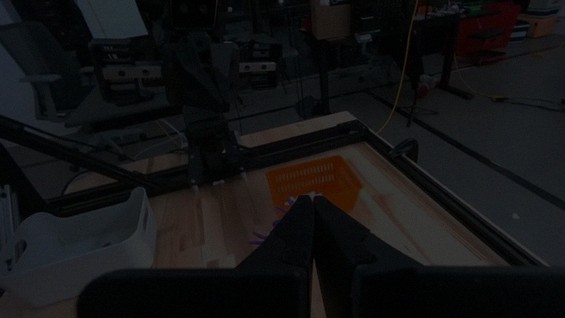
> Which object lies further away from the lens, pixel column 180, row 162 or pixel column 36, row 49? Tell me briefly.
Farther: pixel column 36, row 49
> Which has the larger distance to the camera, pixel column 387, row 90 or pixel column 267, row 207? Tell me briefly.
It's pixel column 387, row 90.
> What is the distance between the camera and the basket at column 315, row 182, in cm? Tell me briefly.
I'd say 57.2 cm.
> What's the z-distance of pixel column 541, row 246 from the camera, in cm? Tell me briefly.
Approximately 136.5 cm.
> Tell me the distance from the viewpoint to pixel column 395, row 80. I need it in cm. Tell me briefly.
I'd estimate 332.8 cm.
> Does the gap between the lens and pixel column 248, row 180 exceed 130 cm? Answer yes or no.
No
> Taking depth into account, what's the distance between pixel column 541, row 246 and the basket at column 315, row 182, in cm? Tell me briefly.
approx 146.1 cm
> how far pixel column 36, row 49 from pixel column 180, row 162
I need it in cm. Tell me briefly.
It comes to 236.8 cm.
